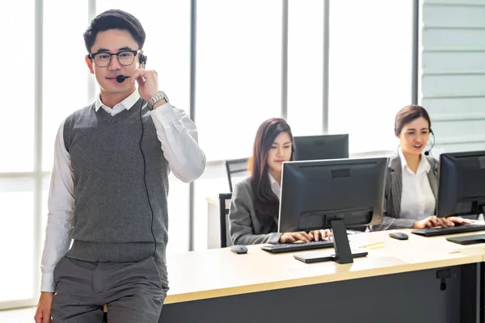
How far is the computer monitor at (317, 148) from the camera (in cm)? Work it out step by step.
Opposite edges: (294, 149), (349, 146)
Real span ≈ 32.6 cm
Apparent span = √((349 - 294)² + (149 - 146)²) = 55 px
Focal length ≈ 600 px
Depth = focal length × real span / apparent span = 600 × 32.6 / 55 = 355.6 cm
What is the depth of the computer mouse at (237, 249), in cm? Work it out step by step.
Opposite edges: (230, 249), (247, 249)
Real span ≈ 8.0 cm
Apparent span = 247 - 230 = 17 px
Depth = focal length × real span / apparent span = 600 × 8.0 / 17 = 282.4 cm
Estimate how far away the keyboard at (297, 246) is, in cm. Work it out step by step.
Opposite edges: (262, 249), (333, 244)
Real span ≈ 33.7 cm
Apparent span = √((333 - 262)² + (249 - 244)²) = 71 px
Depth = focal length × real span / apparent span = 600 × 33.7 / 71 = 284.8 cm
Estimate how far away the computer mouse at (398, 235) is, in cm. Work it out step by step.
Opposite edges: (388, 234), (408, 237)
Real span ≈ 10.3 cm
Apparent span = √((408 - 388)² + (237 - 234)²) = 20 px
Depth = focal length × real span / apparent span = 600 × 10.3 / 20 = 309.0 cm
